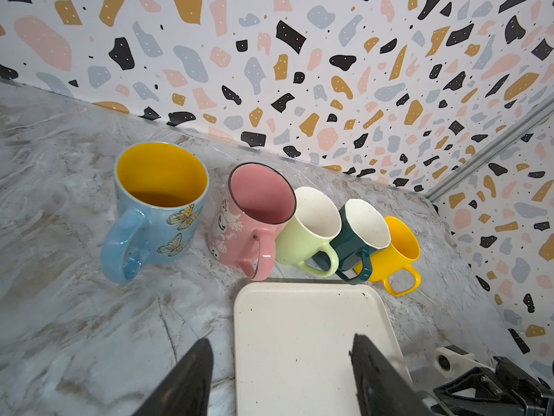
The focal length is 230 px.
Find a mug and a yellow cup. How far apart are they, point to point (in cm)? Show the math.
Mug: pixel (162, 179), depth ~ 27.4 cm
Yellow cup: pixel (395, 257), depth ~ 37.5 cm
Gap across the image ~ 33.8 cm
Depth gap = 37.5 - 27.4 = 10.1 cm
Distance = sqrt(gap across the image**2 + depth gap**2) = sqrt(33.8**2 + 10.1**2) = 35.3 cm
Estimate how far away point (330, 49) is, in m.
0.41
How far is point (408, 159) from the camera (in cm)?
67.7
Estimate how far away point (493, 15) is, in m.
0.42
